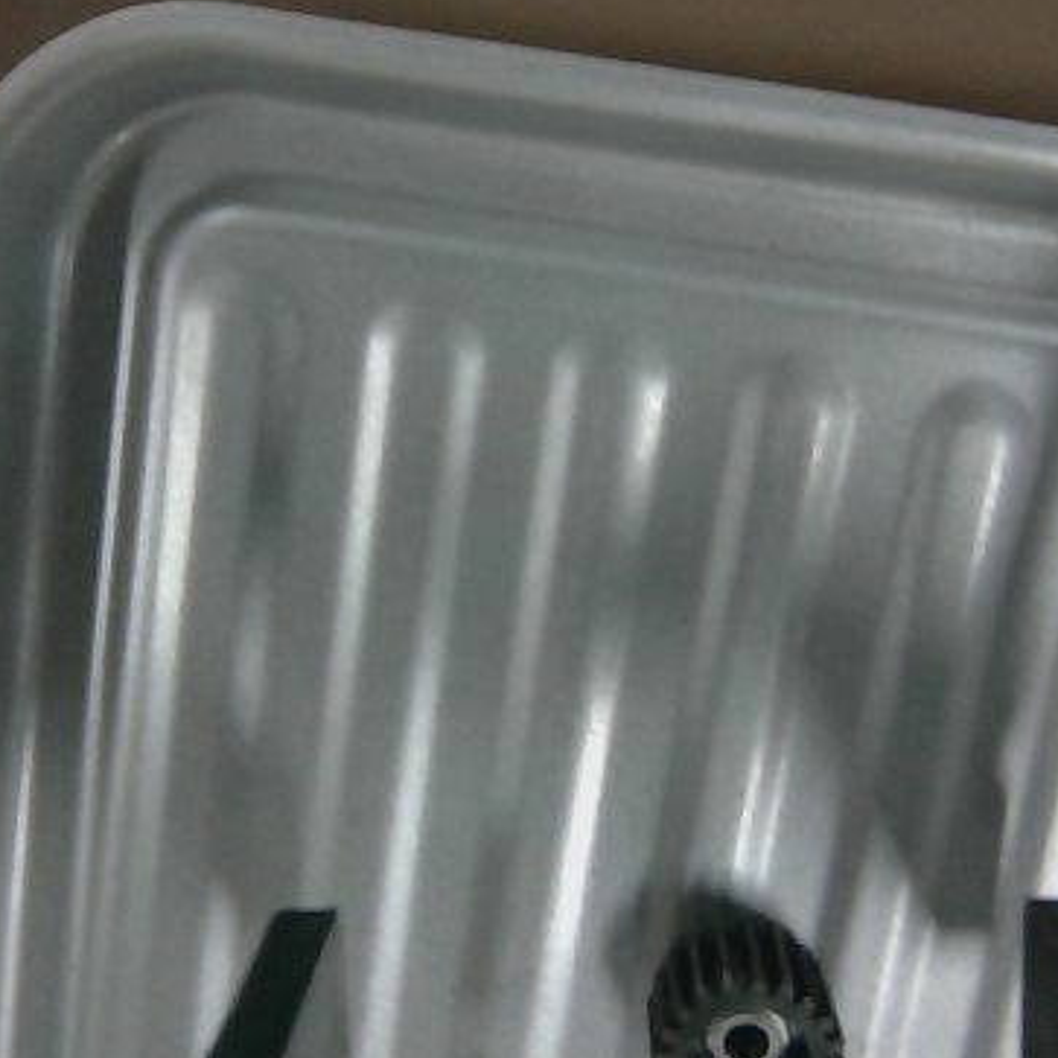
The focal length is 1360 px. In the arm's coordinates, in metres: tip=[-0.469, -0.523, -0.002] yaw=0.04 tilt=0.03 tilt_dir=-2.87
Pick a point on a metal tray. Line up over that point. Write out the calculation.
Metal tray: at (508, 496)
Going straight down, the gripper lands at: (677, 954)
Gap right in the picture ~ -0.018 m
Gap up in the picture ~ 0.055 m
Picture right, in the arm's axes = (cos(yaw), sin(yaw)) = (cos(0.04), sin(0.04)) = (0.999, 0.040)
Picture up, in the arm's axes = (-sin(yaw), cos(yaw)) = (-0.040, 0.999)
Move = gap right * picture right + gap up * picture up = -0.018 * (0.999, 0.040) + 0.055 * (-0.040, 0.999) = (-0.020, 0.054) m
New position = tip + move = (-0.469, -0.523) + (-0.020, 0.054) = (-0.489, -0.469) m
Length of the move = sqrt((-0.020)**2 + 0.054**2) = 0.058 m
Lined up before moving (within 0.02 m)? 0.058 >= 0.02, so no
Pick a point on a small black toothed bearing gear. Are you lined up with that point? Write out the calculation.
Small black toothed bearing gear: at (741, 1018)
Going straight down, the gripper lands at: (677, 954)
Gap right in the picture ~ 0.007 m
Gap up in the picture ~ -0.002 m
Picture right, in the arm's axes = (cos(yaw), sin(yaw)) = (cos(0.04), sin(0.04)) = (0.999, 0.040)
Picture up, in the arm's axes = (-sin(yaw), cos(yaw)) = (-0.040, 0.999)
Move = gap right * picture right + gap up * picture up = 0.007 * (0.999, 0.040) + (-0.002) * (-0.040, 0.999) = (0.007, -0.002) m
New position = tip + move = (-0.469, -0.523) + (0.007, -0.002) = (-0.462, -0.525) m
Length of the move = sqrt(0.007**2 + (-0.002)**2) = 0.007 m
Lined up (within 0.02 m)? 0.007 < 0.02, so yes
